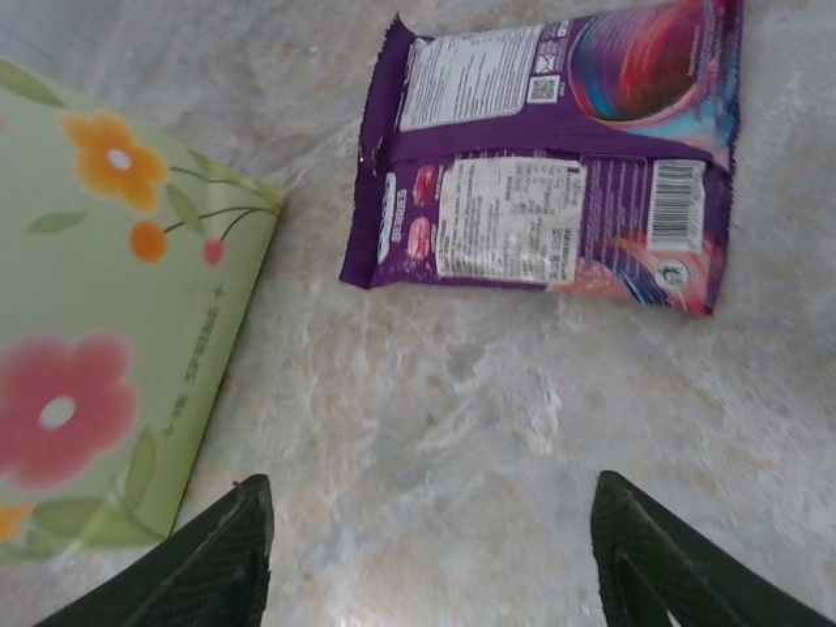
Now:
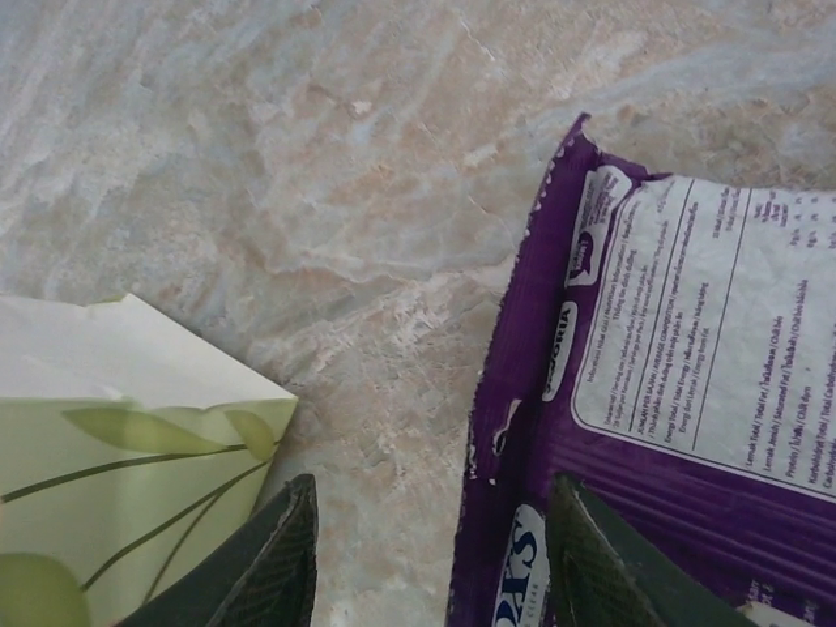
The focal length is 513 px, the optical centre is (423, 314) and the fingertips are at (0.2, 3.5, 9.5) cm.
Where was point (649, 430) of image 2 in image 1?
[424, 121]
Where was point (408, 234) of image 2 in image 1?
[340, 104]
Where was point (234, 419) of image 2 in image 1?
[256, 183]
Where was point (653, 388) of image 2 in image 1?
[425, 107]
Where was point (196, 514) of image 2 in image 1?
[240, 213]
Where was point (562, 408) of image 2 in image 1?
[397, 130]
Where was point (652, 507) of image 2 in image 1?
[425, 147]
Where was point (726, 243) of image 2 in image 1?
[452, 51]
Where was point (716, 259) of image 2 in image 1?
[448, 57]
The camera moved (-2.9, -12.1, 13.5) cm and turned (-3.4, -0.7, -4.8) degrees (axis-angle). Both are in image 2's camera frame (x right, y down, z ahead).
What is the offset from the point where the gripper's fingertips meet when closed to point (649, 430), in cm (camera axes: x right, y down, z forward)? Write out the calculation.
Match in image 1: (424, 121)
Lens distortion: small
Corrected for the turn = (424, 121) rotated by (3.4, 0.7, 4.8) degrees = (448, 86)
Parallax in y = 86 - 430 = -344 px
Pixels from centre = 86 - 314 = -228 px
Depth = (focal length · move down - pixels from centre · move ahead) / parallax = (513 · (-12.1) - (-228) · 13.5) / (-344) = (-6207.3 - (-3078)) / (-344) = -3129.3 / (-344) = 9.1 cm
Right of the camera = (x - centre x) · depth / focal length = (649 - 423) · 9.1 / 513 = 4.0 cm
Down from the camera = (y - centre y) · depth / focal length = (430 - 314) · 9.1 / 513 = 2.1 cm
From the fingertips = (right, down, depth) - fingertips = (4.0, 2.1, 9.1) - (0.2, 3.5, 9.5) = (3.8, -1.4, -0.4) cm
Between the fingers? maybe
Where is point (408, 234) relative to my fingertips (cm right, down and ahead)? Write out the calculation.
Match in image 1: (340, 104)
Lens distortion: small
Corrected for the turn = (340, 104) rotated by (3.4, 0.7, 4.8) degrees = (364, 62)
Parallax in y = 62 - 234 = -172 px
Pixels from centre = 62 - 314 = -252 px
Depth = (focal length · move down - pixels from centre · move ahead) / parallax = (513 · (-12.1) - (-252) · 13.5) / (-172) = (-6207.3 - (-3402)) / (-172) = -2805.3 / (-172) = 16.3 cm
Right of the camera = (x - centre x) · depth / focal length = (408 - 423) · 16.3 / 513 = -0.5 cm
Down from the camera = (y - centre y) · depth / focal length = (234 - 314) · 16.3 / 513 = -2.5 cm
From the fingertips = (right, down, depth) - fingertips = (-0.5, -2.5, 16.3) - (0.2, 3.5, 9.5) = (-0.7, -6.0, 6.8) cm
Between the fingers? no
